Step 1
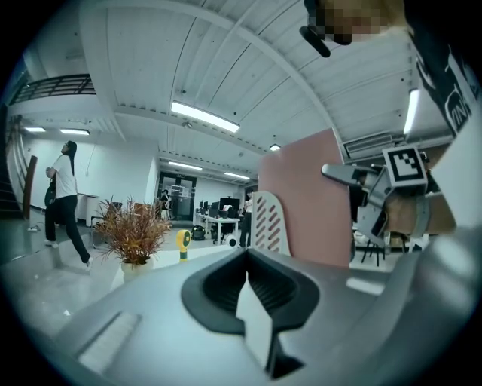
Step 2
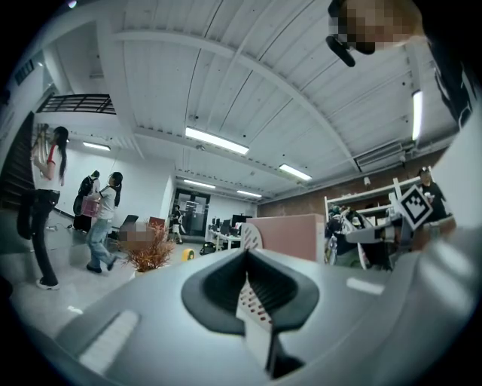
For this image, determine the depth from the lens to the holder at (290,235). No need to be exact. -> I'd say 26 cm.
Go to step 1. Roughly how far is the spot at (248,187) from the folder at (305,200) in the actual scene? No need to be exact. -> They're about 531 cm apart.
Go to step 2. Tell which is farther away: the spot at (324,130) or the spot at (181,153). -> The spot at (181,153) is further away.
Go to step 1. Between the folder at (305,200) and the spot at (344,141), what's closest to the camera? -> Going with the folder at (305,200).
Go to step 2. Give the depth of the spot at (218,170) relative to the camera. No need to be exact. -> I'd say 393 cm.
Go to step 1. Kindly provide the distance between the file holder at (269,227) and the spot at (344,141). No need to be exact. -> Roughly 365 cm in a straight line.
